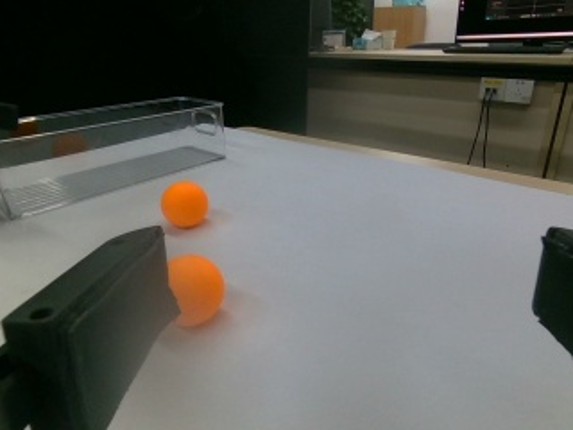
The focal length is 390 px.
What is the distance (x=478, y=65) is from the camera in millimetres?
1356

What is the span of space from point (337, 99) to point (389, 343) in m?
1.745

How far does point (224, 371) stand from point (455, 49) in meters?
1.646

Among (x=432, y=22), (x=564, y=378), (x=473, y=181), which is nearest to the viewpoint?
(x=564, y=378)

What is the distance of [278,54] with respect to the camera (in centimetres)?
115.1

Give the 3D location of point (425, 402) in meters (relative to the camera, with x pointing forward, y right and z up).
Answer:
(0.169, 0.062, -0.084)

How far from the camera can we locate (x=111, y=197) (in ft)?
1.368

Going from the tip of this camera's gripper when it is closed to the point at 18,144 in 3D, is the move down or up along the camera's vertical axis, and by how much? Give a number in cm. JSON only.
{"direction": "up", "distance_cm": 6.8}

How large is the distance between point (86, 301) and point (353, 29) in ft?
8.066

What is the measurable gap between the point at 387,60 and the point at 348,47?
0.515 m

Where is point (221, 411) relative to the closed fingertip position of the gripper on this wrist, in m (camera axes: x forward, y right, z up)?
(0.062, -0.046, -0.080)

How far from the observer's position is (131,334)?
7.7cm

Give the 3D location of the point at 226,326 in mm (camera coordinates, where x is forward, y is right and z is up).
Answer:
(225, -34, -64)

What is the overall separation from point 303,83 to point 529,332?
1.163m

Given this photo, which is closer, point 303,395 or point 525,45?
point 303,395

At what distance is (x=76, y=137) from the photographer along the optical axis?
383 millimetres

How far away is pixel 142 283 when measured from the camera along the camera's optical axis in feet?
0.266

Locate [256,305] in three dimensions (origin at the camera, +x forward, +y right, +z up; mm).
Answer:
(241, -18, -55)

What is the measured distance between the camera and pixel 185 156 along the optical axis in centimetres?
48.6

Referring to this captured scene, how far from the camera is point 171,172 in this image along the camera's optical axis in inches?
18.80

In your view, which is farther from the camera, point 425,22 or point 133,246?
point 425,22

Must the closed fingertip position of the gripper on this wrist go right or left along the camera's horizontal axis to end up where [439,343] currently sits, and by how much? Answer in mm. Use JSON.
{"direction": "right", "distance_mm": 64}

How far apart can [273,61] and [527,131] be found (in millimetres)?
930

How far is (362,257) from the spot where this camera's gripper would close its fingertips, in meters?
0.179

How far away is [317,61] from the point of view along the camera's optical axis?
71.89 inches

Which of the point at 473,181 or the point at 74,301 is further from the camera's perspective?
the point at 473,181

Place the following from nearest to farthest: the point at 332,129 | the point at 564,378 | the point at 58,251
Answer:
1. the point at 564,378
2. the point at 58,251
3. the point at 332,129
